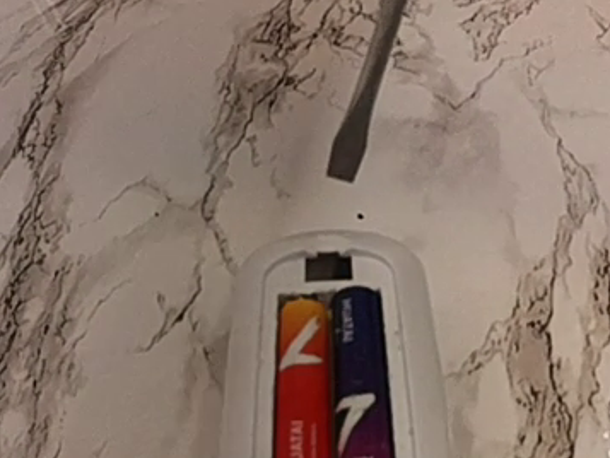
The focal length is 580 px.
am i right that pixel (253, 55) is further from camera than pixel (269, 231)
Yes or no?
Yes.
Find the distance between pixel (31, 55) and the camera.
28.4 cm.
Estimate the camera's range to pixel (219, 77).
23.8 cm.
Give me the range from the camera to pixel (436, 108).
20.8 cm.
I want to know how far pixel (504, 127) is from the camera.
19.8 cm.
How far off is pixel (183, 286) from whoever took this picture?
18.0 cm.
